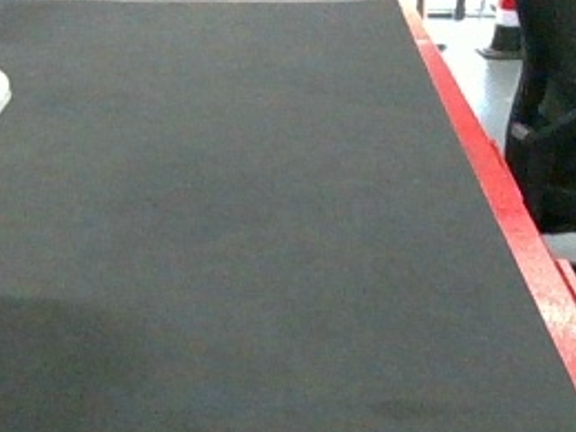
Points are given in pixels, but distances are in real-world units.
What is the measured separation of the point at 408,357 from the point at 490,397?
59 mm

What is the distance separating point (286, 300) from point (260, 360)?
0.08 meters

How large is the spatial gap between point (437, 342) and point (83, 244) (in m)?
0.29

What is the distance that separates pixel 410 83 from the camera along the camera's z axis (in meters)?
1.10

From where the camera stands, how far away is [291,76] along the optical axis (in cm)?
111.7

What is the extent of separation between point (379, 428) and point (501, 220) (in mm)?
314

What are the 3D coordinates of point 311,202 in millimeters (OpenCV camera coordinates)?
(19, -10, 762)

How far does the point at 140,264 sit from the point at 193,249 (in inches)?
1.79

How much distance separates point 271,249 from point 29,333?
0.20 metres

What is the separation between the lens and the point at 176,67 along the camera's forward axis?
115.9cm

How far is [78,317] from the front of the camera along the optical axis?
1.885 feet

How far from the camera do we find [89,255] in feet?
2.17

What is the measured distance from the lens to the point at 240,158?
2.820 ft

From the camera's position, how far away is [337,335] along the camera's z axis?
1.836 ft

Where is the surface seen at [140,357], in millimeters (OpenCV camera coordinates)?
(-89, 86, 532)

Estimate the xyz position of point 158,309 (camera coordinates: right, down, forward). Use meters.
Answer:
(-0.087, 0.062, 0.589)

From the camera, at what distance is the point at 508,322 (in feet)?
1.89

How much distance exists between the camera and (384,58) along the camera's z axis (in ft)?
3.94
